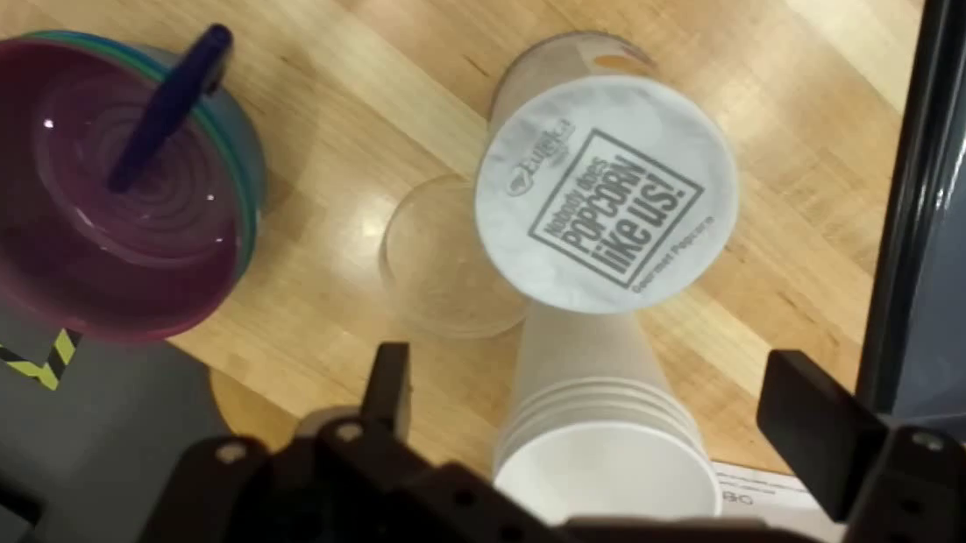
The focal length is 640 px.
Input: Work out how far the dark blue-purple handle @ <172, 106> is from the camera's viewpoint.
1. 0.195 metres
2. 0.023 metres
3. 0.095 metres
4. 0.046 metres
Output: 1.
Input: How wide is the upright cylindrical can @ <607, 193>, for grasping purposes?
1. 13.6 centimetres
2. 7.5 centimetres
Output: 2.
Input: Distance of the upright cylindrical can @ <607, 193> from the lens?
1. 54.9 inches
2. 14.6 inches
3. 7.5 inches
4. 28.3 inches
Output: 3.
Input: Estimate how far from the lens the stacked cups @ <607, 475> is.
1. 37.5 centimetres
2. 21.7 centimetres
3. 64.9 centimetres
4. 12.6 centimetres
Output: 2.
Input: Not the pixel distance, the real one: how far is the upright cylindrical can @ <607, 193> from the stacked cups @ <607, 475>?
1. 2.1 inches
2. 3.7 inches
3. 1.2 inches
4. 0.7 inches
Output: 2.
